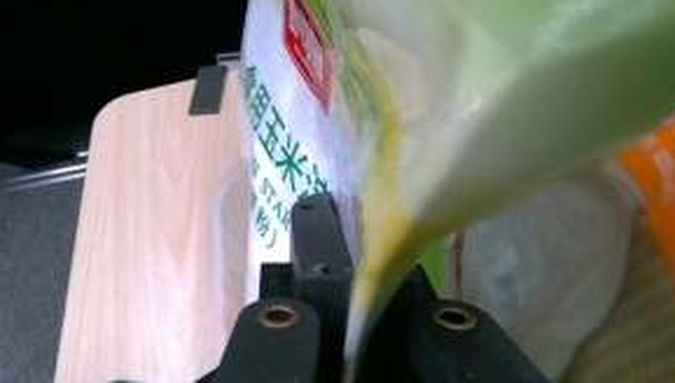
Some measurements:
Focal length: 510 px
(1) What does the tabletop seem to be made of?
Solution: Light wood or wood-effect board
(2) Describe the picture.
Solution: A dark gripper is at a white and green packet with Chinese writing, above a pale tabletop, with a whitish bag and something orange to the right.
(3) whether pixel (255, 325) is farther from the viewer than the pale packet seen at (538, 267)
Write 1 for yes and 0 for no.
Solution: 0
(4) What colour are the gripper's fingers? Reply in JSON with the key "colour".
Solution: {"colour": "black"}
(5) How much farther into the scene does pixel (85, 99) lie than pixel (232, 164)?
Solution: about 66.5 centimetres
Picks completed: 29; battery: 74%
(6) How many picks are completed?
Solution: 29 picks are completed.
